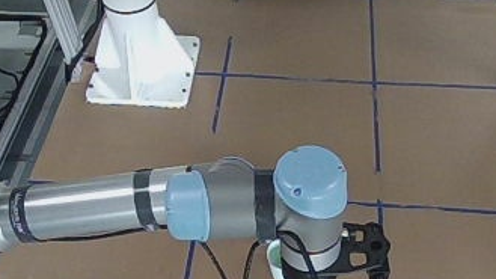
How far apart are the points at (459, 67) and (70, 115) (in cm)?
102.7
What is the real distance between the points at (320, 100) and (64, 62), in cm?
68.2
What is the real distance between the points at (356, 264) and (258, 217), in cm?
16.3
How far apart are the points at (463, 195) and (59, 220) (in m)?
0.89
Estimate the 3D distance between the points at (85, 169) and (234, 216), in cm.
82.2
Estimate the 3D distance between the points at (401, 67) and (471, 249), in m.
0.58
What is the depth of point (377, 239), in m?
0.70
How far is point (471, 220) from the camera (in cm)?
121.4
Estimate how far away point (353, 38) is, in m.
1.57
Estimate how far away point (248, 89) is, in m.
1.45
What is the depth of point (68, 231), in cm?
72.9
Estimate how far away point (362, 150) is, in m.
1.33
